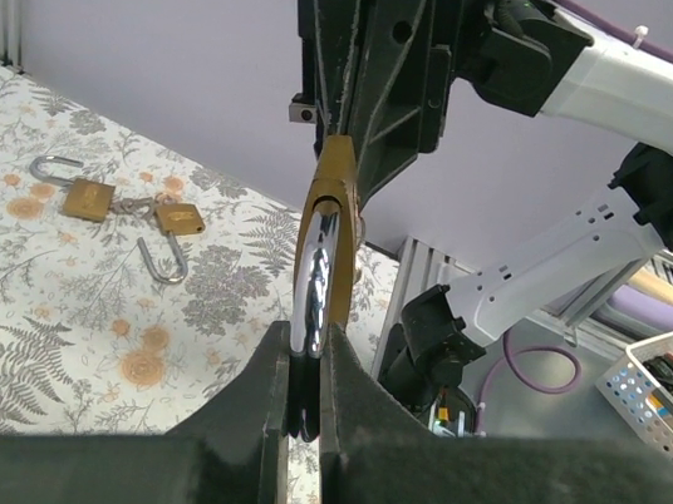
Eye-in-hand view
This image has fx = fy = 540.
Quick one: depth of the surface at (648, 350)? Measure in centimetres.

approx. 83.4 centimetres

Quick one: depth of the surface at (642, 480)? Measure in centimetres.

approx. 3.4 centimetres

Quick one: depth of the surface at (509, 172)? Measure in centimetres.

approx. 81.0 centimetres

Quick one: depth of the surface at (549, 173)? Measure in centimetres.

approx. 79.5 centimetres

Quick one: depth of the surface at (620, 410)? Measure in centimetres.

approx. 77.7 centimetres

